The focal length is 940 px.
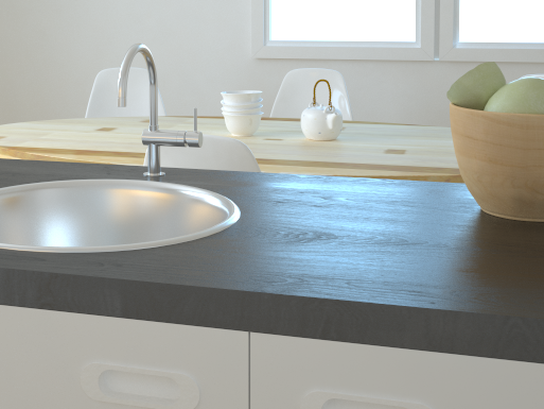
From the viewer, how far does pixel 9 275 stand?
100cm

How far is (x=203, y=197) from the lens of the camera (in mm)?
1368

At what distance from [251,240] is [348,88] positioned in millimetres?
3832

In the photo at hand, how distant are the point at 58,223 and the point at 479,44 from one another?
361 centimetres

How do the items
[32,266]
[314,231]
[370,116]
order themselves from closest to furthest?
[32,266] < [314,231] < [370,116]

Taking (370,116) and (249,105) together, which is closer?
(249,105)

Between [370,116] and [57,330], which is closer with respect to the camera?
[57,330]

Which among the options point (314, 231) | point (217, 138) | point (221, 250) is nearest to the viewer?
point (221, 250)

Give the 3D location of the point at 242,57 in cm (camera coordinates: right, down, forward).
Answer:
(-15, -78, 496)

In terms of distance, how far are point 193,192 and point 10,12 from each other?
13.8ft

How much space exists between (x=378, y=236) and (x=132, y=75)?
328 cm

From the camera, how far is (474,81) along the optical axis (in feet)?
4.08

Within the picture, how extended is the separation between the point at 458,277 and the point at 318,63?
397 centimetres

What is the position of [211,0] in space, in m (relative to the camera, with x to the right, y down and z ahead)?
(-0.32, -1.08, 4.93)

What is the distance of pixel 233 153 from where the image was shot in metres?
2.26

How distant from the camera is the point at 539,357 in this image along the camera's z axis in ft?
2.94

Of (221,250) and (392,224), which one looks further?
(392,224)

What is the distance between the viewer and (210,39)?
4979mm

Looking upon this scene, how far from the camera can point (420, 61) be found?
4775 mm

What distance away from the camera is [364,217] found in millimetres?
1250

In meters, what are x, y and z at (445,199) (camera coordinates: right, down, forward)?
(0.24, -0.01, 1.36)

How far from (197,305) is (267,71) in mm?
4073

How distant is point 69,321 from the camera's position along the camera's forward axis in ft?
3.26
